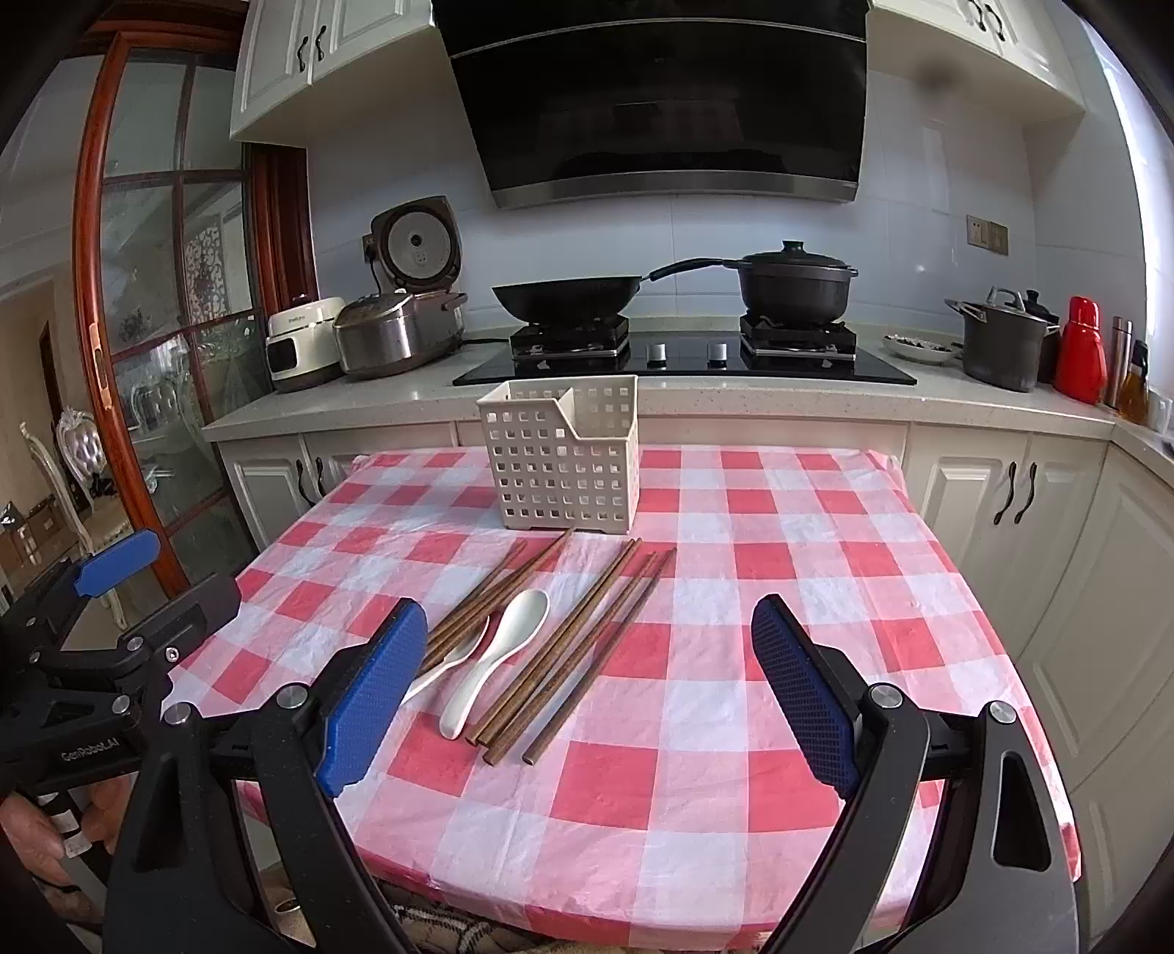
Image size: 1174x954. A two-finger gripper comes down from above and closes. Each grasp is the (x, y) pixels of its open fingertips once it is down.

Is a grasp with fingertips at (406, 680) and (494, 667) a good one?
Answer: No

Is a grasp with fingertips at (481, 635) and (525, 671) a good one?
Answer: No

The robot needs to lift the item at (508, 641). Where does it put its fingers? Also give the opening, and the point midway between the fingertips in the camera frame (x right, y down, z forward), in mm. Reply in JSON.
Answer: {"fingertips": [[468, 660], [521, 680]], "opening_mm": 48, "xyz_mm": [-72, 138, 314]}

